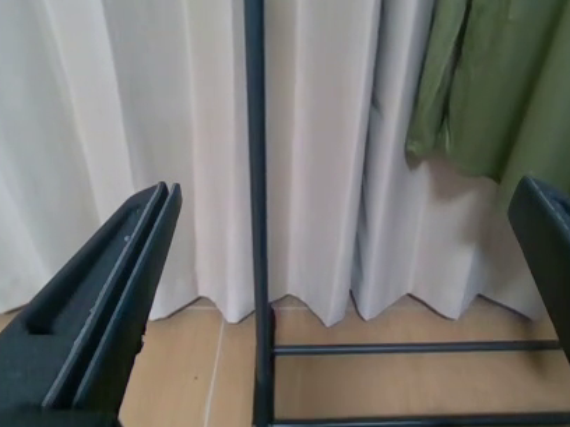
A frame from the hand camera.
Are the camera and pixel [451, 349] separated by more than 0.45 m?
yep
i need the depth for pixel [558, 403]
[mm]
854 mm
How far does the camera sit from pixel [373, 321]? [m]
1.011 m
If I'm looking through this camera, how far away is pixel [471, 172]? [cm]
70.8 cm
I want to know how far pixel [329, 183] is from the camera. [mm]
834 mm
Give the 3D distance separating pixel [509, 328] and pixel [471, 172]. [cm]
47.4 cm
